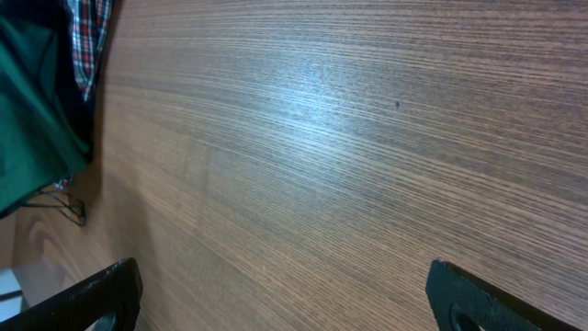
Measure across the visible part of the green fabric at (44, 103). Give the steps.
True size ~ 23.9 cm
Endpoints: (44, 28), (44, 185)
Size in the image = 185 - 28 = 157 px
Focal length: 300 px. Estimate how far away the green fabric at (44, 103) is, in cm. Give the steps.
Depth = focal length * true size / size in the image = 300 * 23.9 / 157 = 45.7 cm
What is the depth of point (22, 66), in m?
0.427
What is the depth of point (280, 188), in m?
0.261
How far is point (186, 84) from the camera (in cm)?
34.0
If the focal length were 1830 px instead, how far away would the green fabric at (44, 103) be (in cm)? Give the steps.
Depth = focal length * true size / size in the image = 1830 * 23.9 / 157 = 278.6 cm
